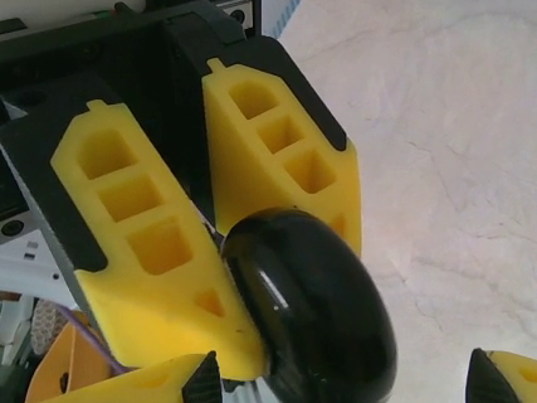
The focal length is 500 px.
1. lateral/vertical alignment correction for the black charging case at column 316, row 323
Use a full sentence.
In the wrist camera view, aligning the jaws with the black charging case at column 316, row 323 takes a move of 5 millimetres left and 14 millimetres up.
